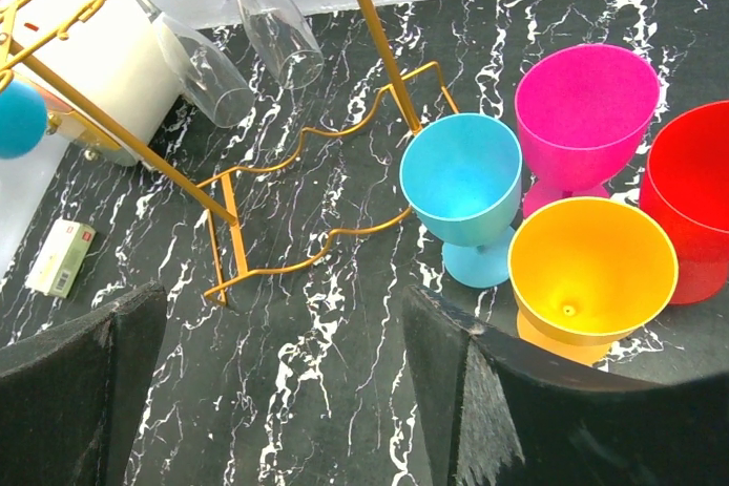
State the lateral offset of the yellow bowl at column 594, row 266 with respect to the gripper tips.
Maybe 213 mm right.
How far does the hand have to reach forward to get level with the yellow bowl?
About 105 mm along the axis.
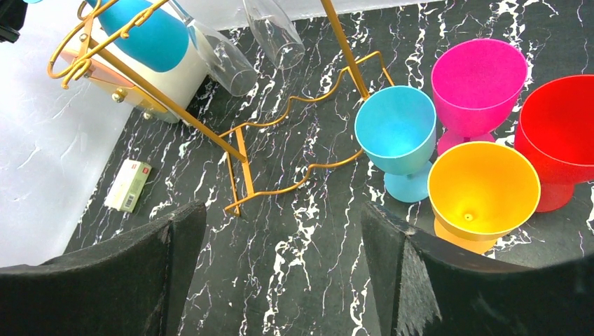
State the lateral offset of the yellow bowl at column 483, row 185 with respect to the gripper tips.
Maybe 205 mm right.
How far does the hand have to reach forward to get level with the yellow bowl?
About 107 mm along the axis.
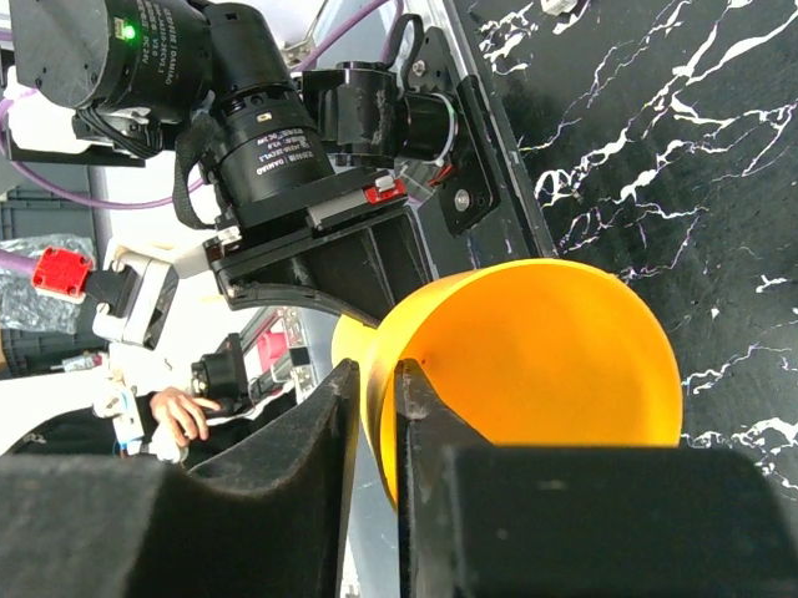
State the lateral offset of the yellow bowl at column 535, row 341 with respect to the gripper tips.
Maybe 52 mm right.
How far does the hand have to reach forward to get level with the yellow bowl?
About 22 mm along the axis.
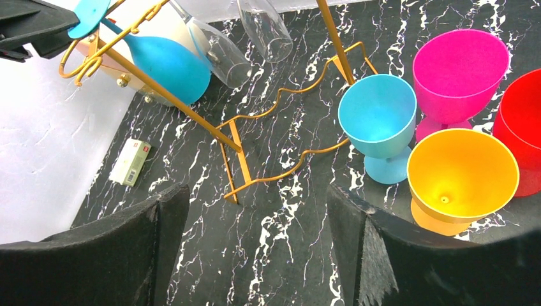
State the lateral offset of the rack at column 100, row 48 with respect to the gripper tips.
Maybe 167 mm left.
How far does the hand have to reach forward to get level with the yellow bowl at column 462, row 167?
About 95 mm along the axis.
